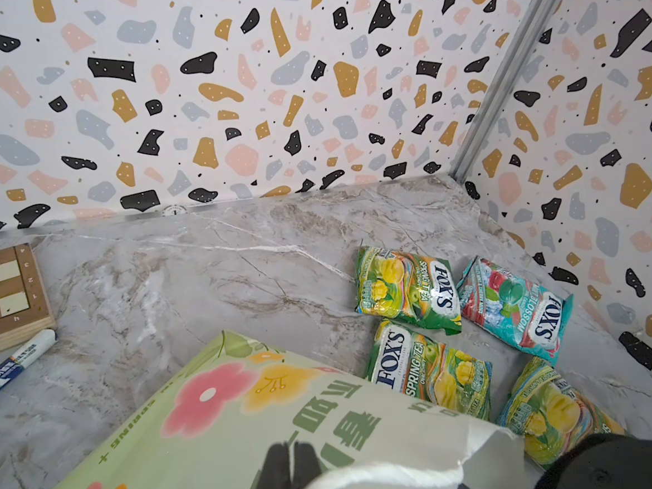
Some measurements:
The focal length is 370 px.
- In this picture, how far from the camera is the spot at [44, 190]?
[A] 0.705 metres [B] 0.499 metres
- [B] 0.499 metres
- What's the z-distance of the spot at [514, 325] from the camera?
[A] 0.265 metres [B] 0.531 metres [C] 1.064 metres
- [B] 0.531 metres
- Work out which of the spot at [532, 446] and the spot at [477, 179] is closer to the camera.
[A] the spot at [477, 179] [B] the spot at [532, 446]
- [B] the spot at [532, 446]
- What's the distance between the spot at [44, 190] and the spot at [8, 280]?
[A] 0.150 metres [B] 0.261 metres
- [A] 0.150 metres
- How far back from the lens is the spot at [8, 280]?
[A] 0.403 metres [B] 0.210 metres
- [A] 0.403 metres
